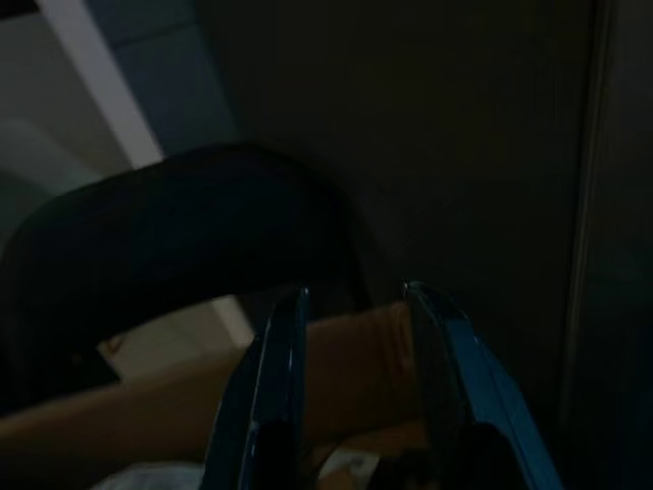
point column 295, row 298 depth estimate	96 mm
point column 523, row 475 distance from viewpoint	63 mm
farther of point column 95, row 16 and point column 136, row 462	point column 95, row 16
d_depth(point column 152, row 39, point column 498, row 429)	492 mm
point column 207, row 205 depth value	487 mm
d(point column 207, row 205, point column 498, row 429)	458 mm
